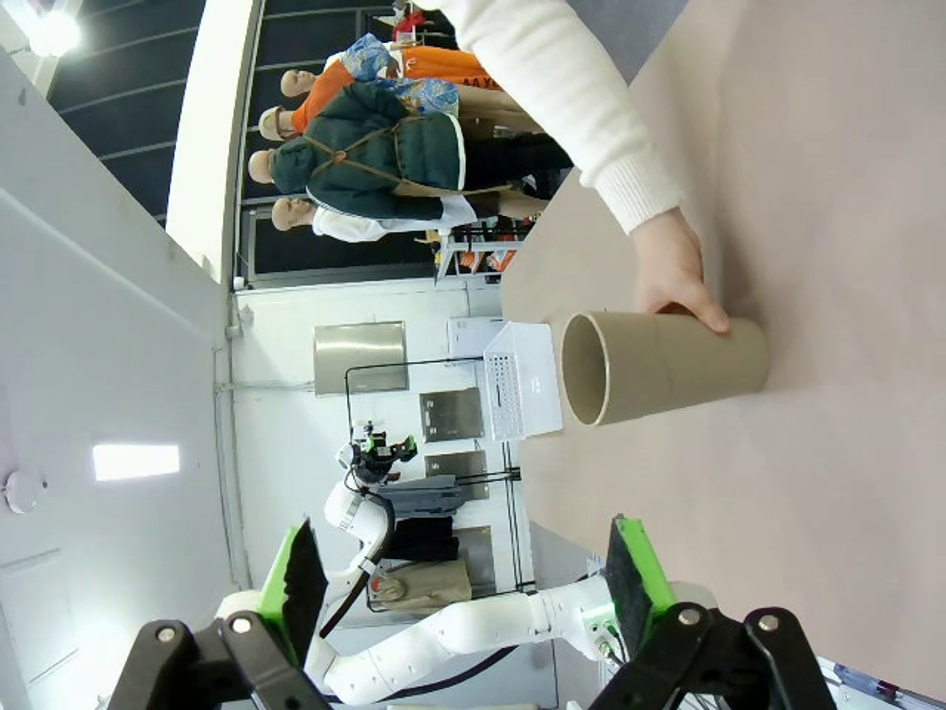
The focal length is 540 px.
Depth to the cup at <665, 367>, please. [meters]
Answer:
approx. 0.373 meters
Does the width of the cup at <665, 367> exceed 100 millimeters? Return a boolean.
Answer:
false
